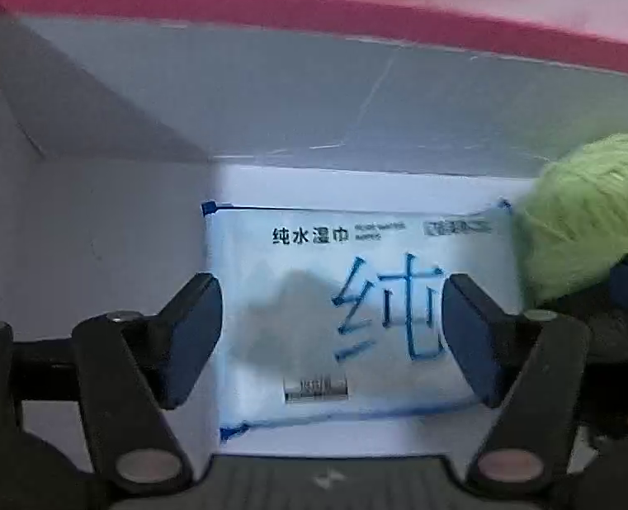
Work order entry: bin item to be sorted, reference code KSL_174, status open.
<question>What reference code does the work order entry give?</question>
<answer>KSL_174</answer>
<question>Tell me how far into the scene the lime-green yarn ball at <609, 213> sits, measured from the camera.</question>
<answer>Approx. 191mm</answer>
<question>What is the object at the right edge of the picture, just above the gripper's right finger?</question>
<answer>It is a fuzzy lime-green ball that looks like yarn.</answer>
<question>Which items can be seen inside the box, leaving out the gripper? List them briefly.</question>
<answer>wet-wipe pack, green yarn ball</answer>
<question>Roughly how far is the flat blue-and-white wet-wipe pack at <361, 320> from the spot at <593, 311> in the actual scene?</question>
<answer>Approx. 80mm</answer>
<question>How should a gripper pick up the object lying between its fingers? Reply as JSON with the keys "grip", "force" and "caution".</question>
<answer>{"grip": "close the fingers on the two opposite sides of the pack", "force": "gentle", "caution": "the soft packaging can crumple or be squeezed open"}</answer>
